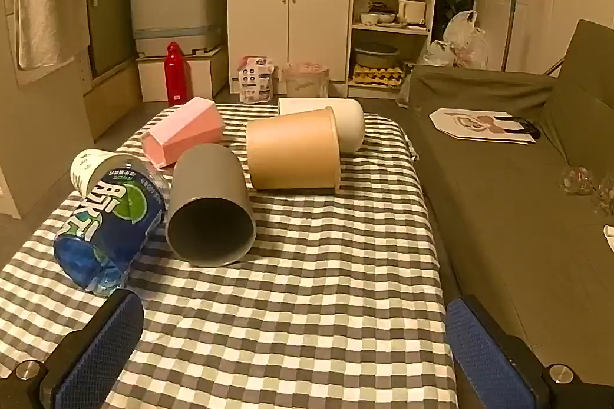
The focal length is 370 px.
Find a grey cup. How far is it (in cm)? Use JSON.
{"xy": [209, 222], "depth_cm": 32.5}
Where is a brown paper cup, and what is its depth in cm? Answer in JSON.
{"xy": [291, 150], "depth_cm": 34.2}
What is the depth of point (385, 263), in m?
0.294
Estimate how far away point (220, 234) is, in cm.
31.2
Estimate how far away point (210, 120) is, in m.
0.441
